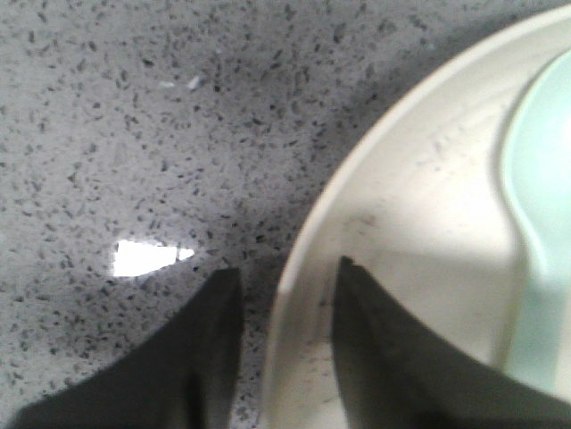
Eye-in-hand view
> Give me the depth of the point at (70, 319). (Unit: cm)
About 12.9 cm.
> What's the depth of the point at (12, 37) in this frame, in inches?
About 5.0 in.
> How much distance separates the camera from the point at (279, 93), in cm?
About 12.9 cm.
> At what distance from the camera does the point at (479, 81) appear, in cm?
About 11.6 cm.
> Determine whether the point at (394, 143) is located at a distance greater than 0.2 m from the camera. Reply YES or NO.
NO.
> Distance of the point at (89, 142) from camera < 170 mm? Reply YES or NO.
YES.
